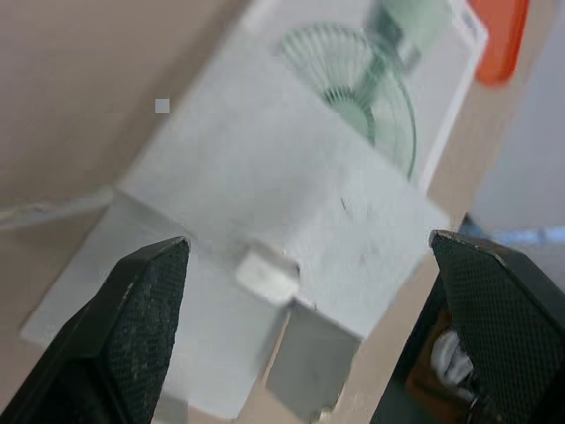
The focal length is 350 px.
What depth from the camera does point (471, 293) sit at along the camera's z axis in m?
0.080

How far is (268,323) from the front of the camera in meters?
0.227

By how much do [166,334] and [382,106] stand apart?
0.828 ft

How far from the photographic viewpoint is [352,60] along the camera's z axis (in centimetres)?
26.4

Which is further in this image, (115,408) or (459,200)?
(459,200)

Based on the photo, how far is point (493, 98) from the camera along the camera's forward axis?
14.41 inches

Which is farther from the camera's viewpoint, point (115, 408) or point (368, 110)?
point (368, 110)

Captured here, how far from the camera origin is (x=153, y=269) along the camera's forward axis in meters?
0.075

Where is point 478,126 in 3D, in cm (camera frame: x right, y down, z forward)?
(19.9, -8.8, 35.2)

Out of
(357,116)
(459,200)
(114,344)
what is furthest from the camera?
(459,200)

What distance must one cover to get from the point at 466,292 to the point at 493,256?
1.4cm

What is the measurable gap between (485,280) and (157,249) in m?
0.075

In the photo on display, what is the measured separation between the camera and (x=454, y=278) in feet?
0.294

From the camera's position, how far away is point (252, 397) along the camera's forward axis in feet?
0.745

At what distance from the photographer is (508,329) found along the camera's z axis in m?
0.067

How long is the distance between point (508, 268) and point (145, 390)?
76 mm

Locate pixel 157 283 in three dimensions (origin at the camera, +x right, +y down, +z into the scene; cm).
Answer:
(-2.8, 1.6, 7.7)

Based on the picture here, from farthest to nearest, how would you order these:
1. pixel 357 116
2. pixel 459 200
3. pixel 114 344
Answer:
pixel 459 200 > pixel 357 116 > pixel 114 344

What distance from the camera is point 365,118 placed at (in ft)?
0.874

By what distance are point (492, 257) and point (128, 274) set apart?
0.076 m

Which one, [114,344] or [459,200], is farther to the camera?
[459,200]

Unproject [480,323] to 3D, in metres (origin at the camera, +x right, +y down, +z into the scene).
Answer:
(0.044, 0.025, 0.076)

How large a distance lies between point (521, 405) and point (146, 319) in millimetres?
75
